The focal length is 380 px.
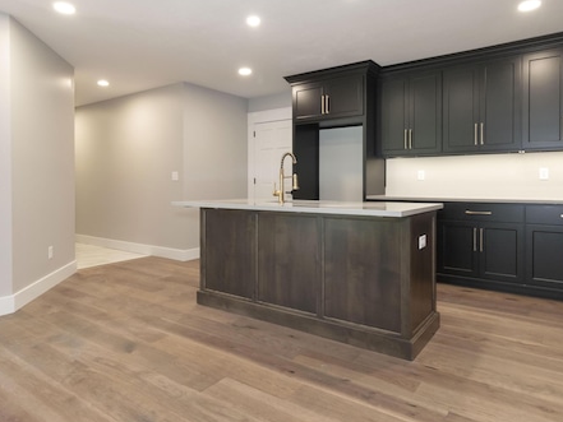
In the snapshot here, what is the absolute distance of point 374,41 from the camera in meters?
3.79

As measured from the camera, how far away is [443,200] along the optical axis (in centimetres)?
417

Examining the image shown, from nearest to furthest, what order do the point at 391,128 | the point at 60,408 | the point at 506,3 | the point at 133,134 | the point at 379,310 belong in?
the point at 60,408, the point at 379,310, the point at 506,3, the point at 391,128, the point at 133,134

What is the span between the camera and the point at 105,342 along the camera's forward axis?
2.61 m

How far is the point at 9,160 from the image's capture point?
125 inches

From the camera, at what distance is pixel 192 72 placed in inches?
189

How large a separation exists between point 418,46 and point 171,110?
11.0 ft

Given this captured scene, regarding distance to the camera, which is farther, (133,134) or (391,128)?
(133,134)

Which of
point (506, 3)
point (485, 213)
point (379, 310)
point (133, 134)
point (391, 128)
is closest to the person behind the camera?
point (379, 310)

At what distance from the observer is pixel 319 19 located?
3265 millimetres

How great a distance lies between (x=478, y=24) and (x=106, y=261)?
5166 mm

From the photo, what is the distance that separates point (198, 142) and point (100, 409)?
4174mm

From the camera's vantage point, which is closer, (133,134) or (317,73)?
(317,73)

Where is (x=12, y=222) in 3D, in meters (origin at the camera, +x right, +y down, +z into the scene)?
(-2.34, 0.10, 3.22)

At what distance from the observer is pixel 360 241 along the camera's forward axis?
2598 millimetres

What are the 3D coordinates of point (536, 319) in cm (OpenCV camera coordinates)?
(206, 87, 316)

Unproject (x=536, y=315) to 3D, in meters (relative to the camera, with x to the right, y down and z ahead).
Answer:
(2.12, 0.87, 3.25)

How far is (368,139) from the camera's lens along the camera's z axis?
180 inches

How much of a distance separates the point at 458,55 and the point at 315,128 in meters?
1.97

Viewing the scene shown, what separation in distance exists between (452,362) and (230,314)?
171 cm

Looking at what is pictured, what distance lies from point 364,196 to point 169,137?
2.91 m

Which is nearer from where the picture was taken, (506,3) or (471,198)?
(506,3)

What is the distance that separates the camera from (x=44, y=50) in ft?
12.2
